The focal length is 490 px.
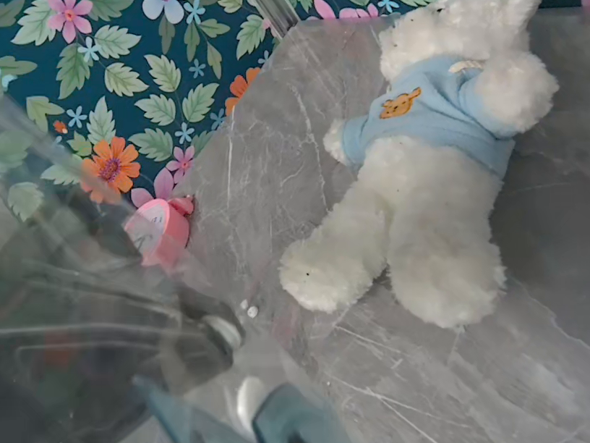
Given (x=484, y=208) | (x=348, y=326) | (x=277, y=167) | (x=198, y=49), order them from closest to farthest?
1. (x=484, y=208)
2. (x=348, y=326)
3. (x=277, y=167)
4. (x=198, y=49)

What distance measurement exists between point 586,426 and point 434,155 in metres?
0.182

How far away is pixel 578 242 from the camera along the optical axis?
0.396 meters

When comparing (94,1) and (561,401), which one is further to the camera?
(94,1)

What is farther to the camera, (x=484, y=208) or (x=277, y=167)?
(x=277, y=167)

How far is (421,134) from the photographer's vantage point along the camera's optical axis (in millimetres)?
395

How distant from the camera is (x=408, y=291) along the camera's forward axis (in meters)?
0.328

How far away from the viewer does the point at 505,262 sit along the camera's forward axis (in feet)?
1.363

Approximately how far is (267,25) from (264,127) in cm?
25.1

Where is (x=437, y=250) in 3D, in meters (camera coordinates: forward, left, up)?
(0.316, -0.082, -0.015)

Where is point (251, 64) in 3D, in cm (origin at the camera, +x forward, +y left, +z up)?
(85.8, 8.0, 26.2)

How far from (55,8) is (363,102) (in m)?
0.438

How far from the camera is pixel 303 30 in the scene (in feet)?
2.548

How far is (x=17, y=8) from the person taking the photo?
0.589 m

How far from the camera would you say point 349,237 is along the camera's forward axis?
0.408m

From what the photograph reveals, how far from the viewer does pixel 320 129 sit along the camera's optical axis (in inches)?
24.45

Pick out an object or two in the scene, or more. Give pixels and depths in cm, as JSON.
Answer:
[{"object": "white teddy bear", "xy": [429, 162], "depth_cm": 38.7}]

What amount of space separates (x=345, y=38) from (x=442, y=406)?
1.585 feet
